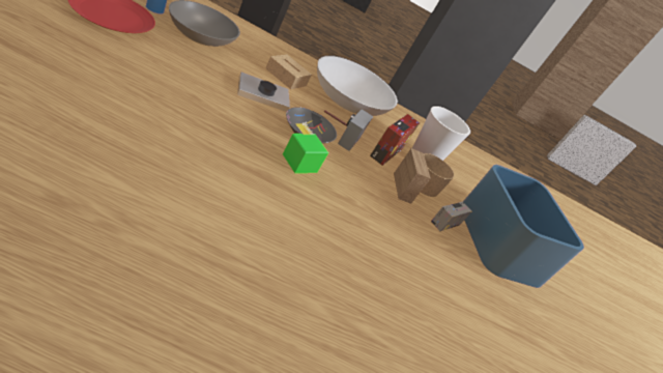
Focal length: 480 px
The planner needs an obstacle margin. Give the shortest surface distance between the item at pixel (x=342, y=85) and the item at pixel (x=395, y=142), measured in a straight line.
39 millimetres.
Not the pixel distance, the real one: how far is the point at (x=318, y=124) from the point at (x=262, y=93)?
107 millimetres.
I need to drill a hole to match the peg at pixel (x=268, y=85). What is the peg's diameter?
31 millimetres.
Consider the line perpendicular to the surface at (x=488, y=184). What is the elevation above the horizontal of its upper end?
0 deg.
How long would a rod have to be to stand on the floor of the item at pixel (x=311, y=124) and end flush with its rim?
18 millimetres.
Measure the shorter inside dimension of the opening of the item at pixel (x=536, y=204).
112 millimetres.
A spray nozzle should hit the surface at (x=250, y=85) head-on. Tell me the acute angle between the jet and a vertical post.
0 deg.
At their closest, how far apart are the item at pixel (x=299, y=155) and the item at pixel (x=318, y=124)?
13 millimetres.
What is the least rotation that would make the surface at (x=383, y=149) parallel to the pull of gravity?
0 deg.
